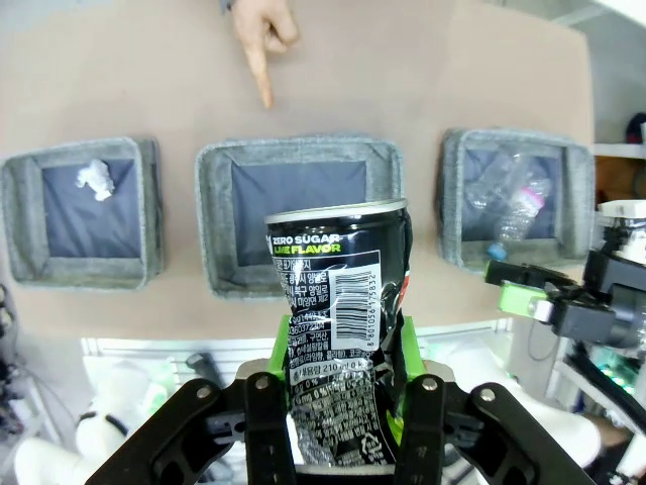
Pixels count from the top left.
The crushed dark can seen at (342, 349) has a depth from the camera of 11.8 centimeters.
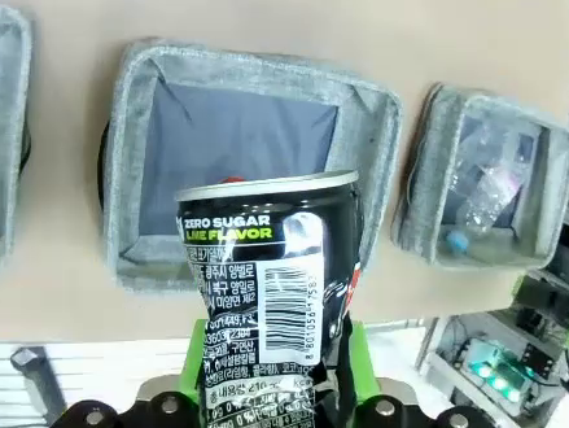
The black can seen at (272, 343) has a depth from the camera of 12.0 centimeters.
